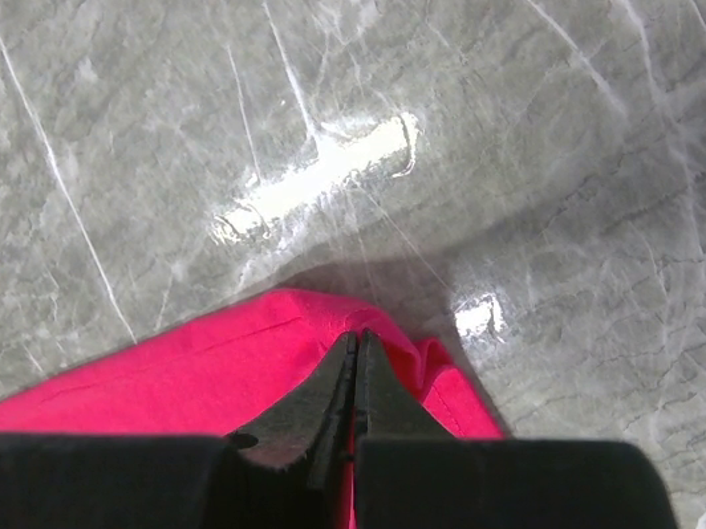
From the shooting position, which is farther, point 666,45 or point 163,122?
point 163,122

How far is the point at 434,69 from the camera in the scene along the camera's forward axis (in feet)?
0.499

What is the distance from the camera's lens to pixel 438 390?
7.59 inches

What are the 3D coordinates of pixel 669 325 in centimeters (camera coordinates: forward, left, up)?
(15.4, -9.7, -1.9)

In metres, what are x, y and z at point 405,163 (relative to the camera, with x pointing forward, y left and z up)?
(0.166, -0.017, 0.032)

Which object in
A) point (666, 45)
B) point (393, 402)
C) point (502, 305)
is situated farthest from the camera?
point (502, 305)

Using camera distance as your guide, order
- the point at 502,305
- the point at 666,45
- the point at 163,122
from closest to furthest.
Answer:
the point at 666,45
the point at 502,305
the point at 163,122

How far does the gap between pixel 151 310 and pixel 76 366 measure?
6.8 centimetres

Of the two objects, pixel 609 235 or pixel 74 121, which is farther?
pixel 74 121

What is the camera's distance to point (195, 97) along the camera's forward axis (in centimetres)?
18.4

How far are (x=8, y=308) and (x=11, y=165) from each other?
79mm

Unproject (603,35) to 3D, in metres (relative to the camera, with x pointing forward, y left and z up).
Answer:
(0.134, -0.065, 0.060)

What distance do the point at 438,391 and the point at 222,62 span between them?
5.43 inches

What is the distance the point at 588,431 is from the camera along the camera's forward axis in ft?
0.579

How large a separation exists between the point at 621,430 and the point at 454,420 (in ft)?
0.191

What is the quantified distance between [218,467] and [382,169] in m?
0.143

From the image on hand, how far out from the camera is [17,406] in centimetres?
29.2

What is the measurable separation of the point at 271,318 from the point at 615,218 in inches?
5.05

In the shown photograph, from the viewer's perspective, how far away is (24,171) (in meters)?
0.226

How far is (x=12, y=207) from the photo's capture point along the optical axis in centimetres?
23.7

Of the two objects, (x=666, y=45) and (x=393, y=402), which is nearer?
(x=393, y=402)

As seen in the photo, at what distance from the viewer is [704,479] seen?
0.550ft

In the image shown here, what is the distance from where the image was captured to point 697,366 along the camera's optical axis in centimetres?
15.5
